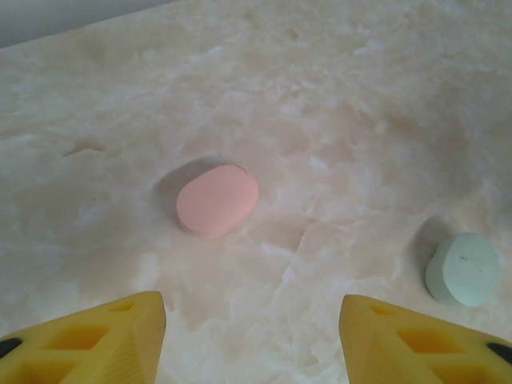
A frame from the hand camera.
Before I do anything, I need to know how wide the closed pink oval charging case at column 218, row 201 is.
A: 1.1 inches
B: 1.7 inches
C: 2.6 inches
B: 1.7 inches
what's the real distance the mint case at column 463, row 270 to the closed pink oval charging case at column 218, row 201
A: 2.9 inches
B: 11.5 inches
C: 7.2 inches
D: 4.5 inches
C: 7.2 inches
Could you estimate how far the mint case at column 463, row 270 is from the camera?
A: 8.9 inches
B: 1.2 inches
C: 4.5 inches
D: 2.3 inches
A: 8.9 inches
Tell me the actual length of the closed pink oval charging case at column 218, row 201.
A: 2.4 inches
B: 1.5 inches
A: 2.4 inches
